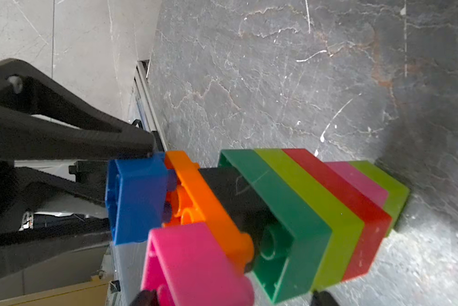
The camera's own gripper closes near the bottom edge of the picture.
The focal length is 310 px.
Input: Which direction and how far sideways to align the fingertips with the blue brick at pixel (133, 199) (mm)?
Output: 45 left
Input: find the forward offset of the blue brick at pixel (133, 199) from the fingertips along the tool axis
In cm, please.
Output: 3.9
